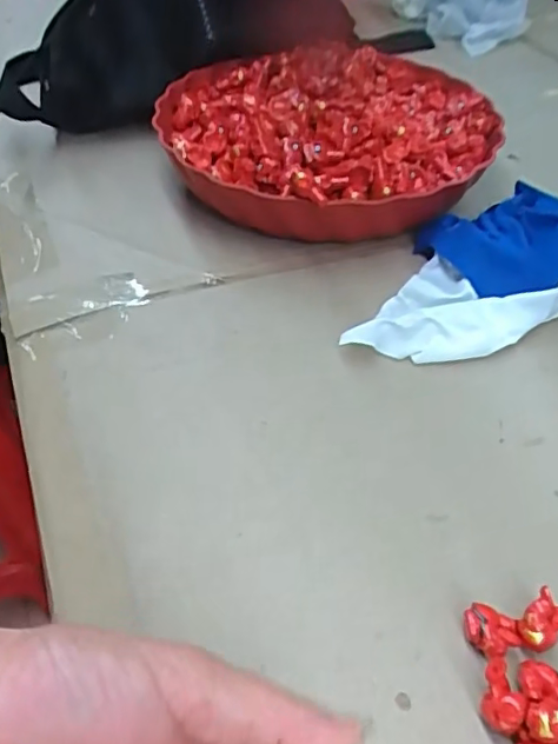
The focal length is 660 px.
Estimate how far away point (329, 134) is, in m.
0.445
